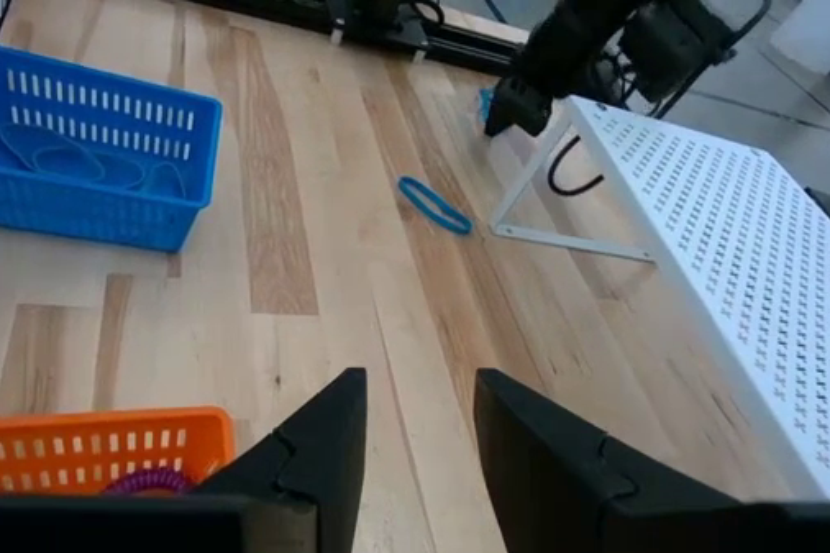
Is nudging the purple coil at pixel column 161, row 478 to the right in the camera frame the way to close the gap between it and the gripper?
yes
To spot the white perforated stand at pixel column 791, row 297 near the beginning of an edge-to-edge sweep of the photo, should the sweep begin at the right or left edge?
right
